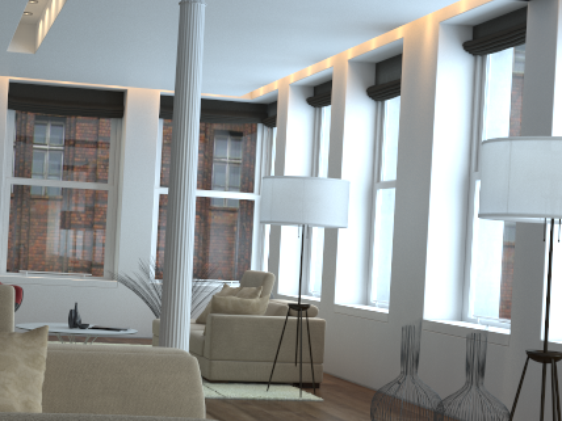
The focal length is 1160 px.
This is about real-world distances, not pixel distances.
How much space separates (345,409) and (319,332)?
52.6 inches

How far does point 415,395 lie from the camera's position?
920 cm

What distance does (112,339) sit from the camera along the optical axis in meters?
13.6

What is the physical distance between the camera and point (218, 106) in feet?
47.8

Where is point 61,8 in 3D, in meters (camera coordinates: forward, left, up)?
(9.35, 1.78, 1.63)

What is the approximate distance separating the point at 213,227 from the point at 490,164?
9.23m

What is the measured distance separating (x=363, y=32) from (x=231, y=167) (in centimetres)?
521

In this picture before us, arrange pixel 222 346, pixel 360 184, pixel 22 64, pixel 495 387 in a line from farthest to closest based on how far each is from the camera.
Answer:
1. pixel 22 64
2. pixel 360 184
3. pixel 222 346
4. pixel 495 387

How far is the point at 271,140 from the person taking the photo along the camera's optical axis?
48.5 ft

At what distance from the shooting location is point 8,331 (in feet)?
15.1

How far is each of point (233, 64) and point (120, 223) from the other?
307cm

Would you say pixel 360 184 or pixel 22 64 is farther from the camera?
pixel 22 64

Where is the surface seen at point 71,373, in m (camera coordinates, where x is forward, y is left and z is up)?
(4.57, 0.83, -0.65)

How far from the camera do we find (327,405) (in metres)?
8.78

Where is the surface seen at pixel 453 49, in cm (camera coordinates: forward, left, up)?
(929, -135, 126)

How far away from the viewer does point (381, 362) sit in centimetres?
990

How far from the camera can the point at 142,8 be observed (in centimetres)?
917

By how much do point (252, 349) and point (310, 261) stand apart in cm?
330

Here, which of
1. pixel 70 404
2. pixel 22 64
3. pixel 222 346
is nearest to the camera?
pixel 70 404

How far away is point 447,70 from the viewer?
30.4ft

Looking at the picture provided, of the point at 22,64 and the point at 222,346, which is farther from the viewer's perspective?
the point at 22,64

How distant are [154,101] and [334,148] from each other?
344 centimetres
